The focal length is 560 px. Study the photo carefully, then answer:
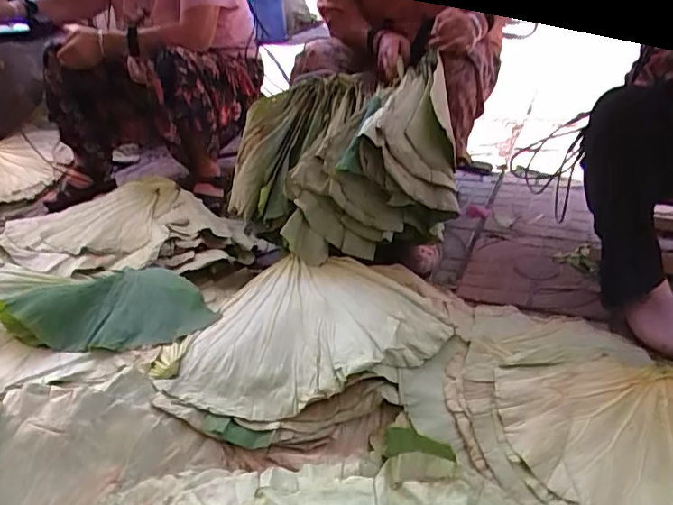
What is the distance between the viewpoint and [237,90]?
5.792 feet

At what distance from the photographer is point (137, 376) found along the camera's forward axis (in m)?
0.884

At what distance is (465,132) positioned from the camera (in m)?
1.265

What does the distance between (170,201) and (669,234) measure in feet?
4.107

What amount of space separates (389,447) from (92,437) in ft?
1.346

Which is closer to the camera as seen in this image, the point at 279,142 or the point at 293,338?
the point at 293,338

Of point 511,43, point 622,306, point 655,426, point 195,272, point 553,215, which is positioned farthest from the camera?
point 511,43

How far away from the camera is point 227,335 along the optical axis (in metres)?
0.954

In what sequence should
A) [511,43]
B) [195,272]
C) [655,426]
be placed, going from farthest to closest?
[511,43] > [195,272] > [655,426]

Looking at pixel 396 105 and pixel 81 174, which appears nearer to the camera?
pixel 396 105

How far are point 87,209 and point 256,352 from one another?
839mm

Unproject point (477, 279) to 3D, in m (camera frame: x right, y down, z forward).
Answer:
(0.322, 0.061, 1.281)

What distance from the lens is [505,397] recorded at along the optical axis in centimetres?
82.3

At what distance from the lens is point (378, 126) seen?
1.058 meters

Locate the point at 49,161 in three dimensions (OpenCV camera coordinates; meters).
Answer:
(-0.925, -0.292, 1.811)

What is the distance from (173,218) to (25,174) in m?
0.816

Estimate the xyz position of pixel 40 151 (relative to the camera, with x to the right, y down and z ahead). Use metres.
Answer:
(-0.944, -0.323, 1.791)

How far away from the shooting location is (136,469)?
29.87 inches

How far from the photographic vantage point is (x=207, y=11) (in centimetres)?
133.5

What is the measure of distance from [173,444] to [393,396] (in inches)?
12.64

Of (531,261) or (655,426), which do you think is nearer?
(655,426)

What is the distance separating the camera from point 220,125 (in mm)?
1698

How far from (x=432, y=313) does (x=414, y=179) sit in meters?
0.275
